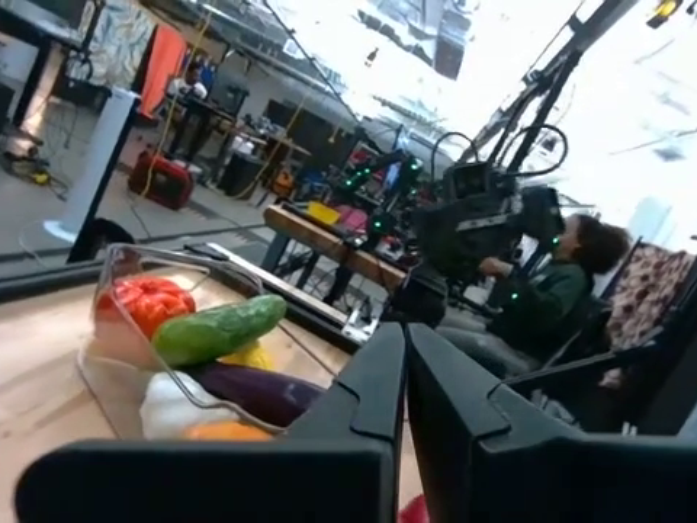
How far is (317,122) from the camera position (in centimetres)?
490.9

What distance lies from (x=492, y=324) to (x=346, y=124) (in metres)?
3.241

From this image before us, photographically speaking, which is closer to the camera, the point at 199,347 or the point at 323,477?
the point at 323,477

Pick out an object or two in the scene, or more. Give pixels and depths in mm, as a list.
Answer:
- bins [119, 347]: 379 mm

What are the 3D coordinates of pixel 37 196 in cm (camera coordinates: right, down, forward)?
(-206.8, -42.9, 317.9)

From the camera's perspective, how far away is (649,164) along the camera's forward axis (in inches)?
166.03

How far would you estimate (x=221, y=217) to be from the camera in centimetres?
489.0

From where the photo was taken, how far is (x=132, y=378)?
38.4 cm

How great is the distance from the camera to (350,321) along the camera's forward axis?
823mm

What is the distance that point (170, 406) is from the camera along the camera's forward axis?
33.2cm

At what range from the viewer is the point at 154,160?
4212mm

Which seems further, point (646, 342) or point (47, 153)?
point (47, 153)

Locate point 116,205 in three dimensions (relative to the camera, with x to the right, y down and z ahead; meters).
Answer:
(-1.790, -0.432, 3.697)

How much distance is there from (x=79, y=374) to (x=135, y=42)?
434.5 cm

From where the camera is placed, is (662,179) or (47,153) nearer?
(47,153)

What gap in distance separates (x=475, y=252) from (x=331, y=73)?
464.7 cm

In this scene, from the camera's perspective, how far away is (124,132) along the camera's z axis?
9.267ft

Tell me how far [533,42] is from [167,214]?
3578mm
